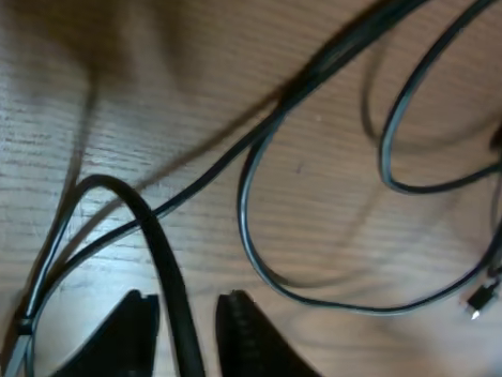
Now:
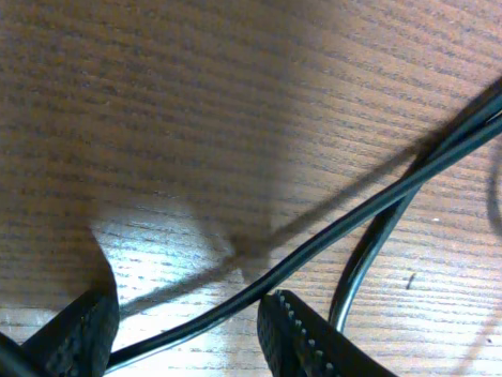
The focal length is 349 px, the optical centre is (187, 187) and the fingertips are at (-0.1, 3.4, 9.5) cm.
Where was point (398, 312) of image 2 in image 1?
[292, 192]
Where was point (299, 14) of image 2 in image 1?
out of view
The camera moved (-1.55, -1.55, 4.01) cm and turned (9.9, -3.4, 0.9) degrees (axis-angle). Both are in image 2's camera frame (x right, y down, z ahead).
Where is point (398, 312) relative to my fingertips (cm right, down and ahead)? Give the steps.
Same point in image 1: (292, 192)
Lens distortion: small
Corrected for the turn = (292, 192) rotated by (-9.9, 3.4, -0.9) degrees = (318, 252)
Disparity in x = 318 - 398 = -80 px
Pixels from centre = 318 - 187 = 131 px
Depth = (focal length · move right - pixels from centre · move ahead) / disparity = (349 · (-1.55) - 131 · 4.01) / (-80) = (-540.95 - 525.31) / (-80) = -1066.26 / (-80) = 13.3 cm
Right of the camera = (x - centre x) · depth / focal length = (398 - 187) · 13.3 / 349 = 8.0 cm
Down from the camera = (y - centre y) · depth / focal length = (312 - 187) · 13.3 / 349 = 4.8 cm
From the fingertips = (right, down, depth) - fingertips = (8.0, 4.8, 13.3) - (-0.1, 3.4, 9.5) = (8.1, 1.4, 3.8) cm
Between the fingers? no
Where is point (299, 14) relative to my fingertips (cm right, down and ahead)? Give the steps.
Same point in image 1: out of view, so can't triangulate
Estimated depth ≈ 8.2 cm
Right of the camera = (x - centre x) · depth / focal length = (299 - 187) · 8.2 / 349 = 2.6 cm
Down from the camera = (y - centre y) · depth / focal length = (14 - 187) · 8.2 / 349 = -4.1 cm
From the fingertips = (right, down, depth) - fingertips = (2.6, -4.1, 8.2) - (-0.1, 3.4, 9.5) = (2.7, -7.5, -1.3) cm
Between the fingers? no
